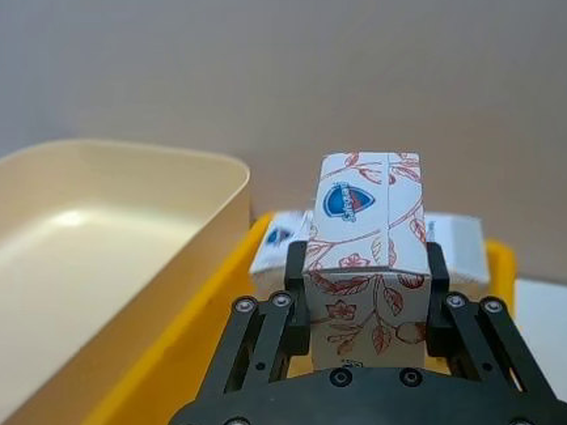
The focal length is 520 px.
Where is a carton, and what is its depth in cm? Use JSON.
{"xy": [367, 272], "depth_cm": 14.2}
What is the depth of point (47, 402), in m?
0.238
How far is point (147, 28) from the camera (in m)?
0.439
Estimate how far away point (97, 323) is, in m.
0.385
